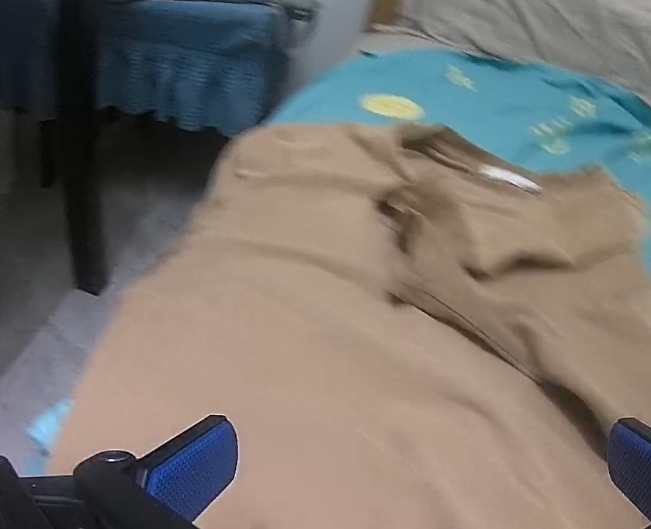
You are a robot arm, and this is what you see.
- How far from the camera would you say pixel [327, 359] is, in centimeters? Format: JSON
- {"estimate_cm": 30.5}
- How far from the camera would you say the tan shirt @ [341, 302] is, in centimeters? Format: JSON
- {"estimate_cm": 34.4}
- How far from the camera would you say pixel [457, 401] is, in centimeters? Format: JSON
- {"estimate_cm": 28.6}
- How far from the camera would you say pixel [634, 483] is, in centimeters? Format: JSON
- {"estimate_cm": 11.2}
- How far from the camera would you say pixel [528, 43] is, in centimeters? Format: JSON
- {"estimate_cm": 91.5}
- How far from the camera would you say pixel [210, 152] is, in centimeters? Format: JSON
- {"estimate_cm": 130.3}
